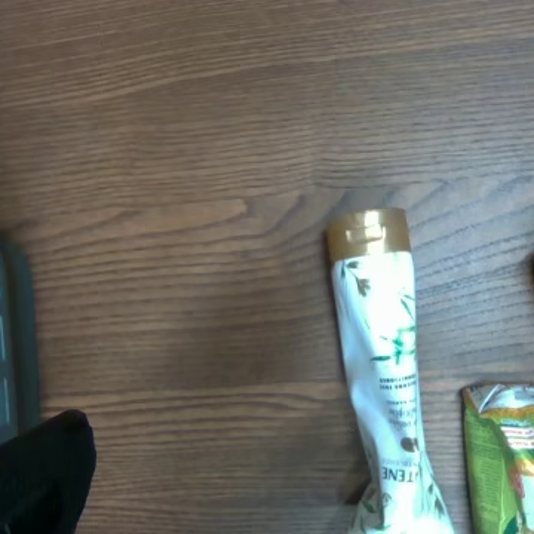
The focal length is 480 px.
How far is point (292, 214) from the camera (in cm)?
31.8
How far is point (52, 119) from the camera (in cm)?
33.5
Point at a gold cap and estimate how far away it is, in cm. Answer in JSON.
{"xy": [367, 232], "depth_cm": 26.8}
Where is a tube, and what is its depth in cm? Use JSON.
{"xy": [402, 506], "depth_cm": 24.8}
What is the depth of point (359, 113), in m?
0.32
